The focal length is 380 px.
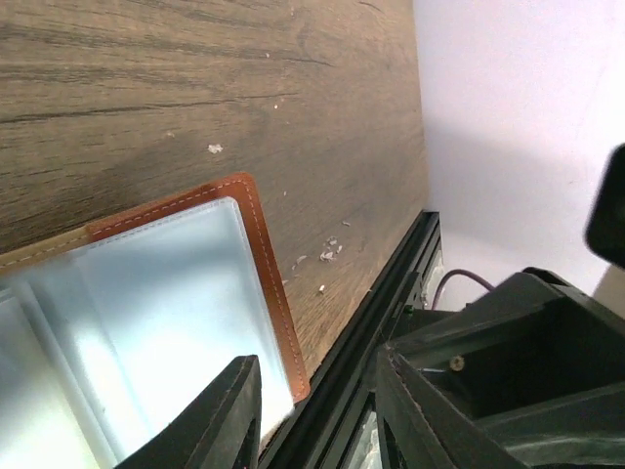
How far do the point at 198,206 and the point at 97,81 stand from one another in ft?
0.174

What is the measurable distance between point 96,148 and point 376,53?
1.086 feet

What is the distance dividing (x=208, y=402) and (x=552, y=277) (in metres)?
0.158

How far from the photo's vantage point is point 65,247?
4.08 inches

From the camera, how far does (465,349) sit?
5.07 inches

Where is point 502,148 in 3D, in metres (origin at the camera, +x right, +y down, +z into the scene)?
(0.289, -0.140, 0.591)

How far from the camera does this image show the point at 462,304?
717 millimetres

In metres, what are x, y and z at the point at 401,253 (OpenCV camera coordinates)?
(0.103, 0.019, 0.462)

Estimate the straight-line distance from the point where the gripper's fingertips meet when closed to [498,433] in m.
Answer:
0.046

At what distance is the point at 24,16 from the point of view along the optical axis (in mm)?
105

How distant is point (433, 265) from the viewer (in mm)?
630

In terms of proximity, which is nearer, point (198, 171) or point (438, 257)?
point (198, 171)

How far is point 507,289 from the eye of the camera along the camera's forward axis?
0.475ft

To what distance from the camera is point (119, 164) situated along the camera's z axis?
0.131 meters

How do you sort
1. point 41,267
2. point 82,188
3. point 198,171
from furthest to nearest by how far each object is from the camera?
point 198,171 → point 82,188 → point 41,267

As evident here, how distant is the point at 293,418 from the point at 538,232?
54.2 centimetres

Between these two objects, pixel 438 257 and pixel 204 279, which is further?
pixel 438 257

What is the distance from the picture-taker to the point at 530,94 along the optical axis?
0.550 m

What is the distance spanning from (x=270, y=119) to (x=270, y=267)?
0.104 metres

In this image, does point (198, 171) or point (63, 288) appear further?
point (198, 171)

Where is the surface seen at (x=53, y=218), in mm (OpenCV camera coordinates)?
(-77, -6, 111)

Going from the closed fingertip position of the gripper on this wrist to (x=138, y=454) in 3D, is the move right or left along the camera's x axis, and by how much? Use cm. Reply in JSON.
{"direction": "left", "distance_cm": 2.6}

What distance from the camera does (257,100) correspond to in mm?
203

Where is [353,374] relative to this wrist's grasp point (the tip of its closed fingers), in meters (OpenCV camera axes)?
(0.029, 0.076, 0.215)

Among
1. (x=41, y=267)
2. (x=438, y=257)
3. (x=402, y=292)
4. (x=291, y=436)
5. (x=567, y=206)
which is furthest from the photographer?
(x=438, y=257)

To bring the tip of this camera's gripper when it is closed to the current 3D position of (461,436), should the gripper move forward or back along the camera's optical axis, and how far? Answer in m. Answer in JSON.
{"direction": "back", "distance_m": 0.039}

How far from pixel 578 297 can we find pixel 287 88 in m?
0.184
